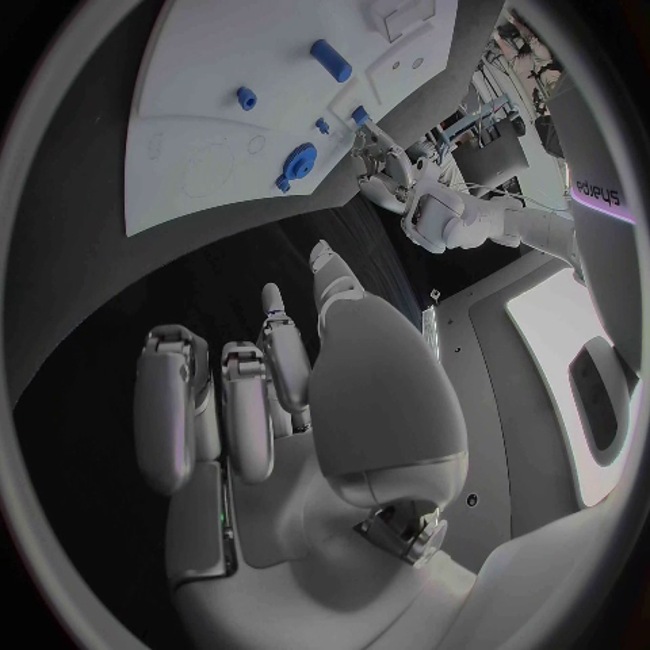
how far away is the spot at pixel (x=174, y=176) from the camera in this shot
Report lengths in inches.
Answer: 4.7 in.
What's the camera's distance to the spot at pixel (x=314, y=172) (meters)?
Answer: 0.331 m.
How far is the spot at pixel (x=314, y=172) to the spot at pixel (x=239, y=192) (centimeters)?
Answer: 18.2 cm.
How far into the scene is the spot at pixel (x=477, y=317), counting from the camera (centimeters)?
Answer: 197.9 cm.
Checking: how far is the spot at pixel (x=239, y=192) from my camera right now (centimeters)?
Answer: 22.3 cm.
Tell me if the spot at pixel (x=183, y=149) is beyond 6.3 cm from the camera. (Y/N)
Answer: Y.
